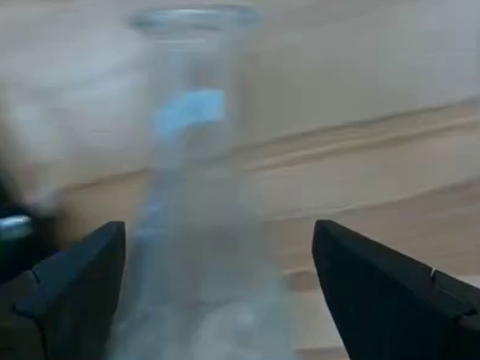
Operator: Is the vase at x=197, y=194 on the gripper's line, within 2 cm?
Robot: Yep
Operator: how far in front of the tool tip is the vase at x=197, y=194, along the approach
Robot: 4.4 cm
